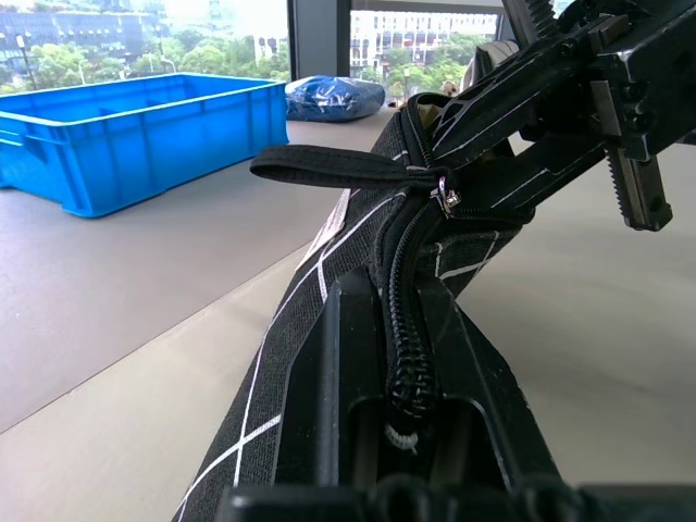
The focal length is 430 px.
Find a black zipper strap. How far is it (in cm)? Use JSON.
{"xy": [290, 163], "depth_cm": 10.9}
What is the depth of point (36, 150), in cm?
36.7
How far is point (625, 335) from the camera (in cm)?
21.6
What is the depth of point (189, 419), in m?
0.172
